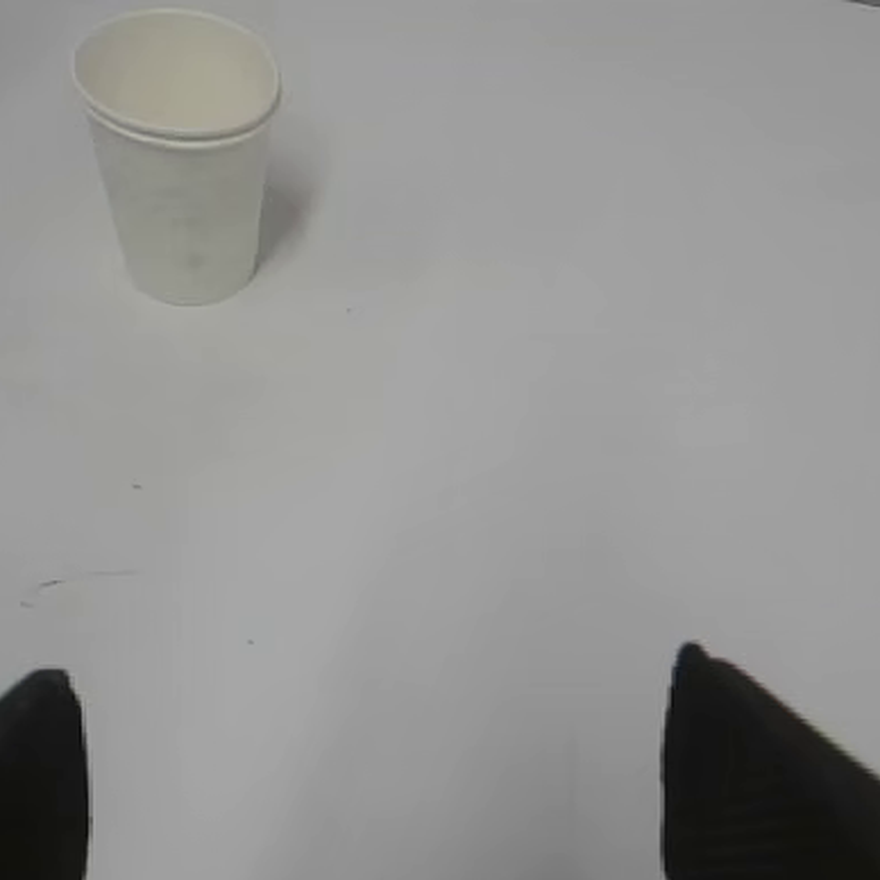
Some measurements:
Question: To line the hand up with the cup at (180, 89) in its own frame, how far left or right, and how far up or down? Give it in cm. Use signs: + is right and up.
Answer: (-6.8, 4.0)

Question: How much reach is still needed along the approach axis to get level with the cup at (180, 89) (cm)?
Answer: 35.5

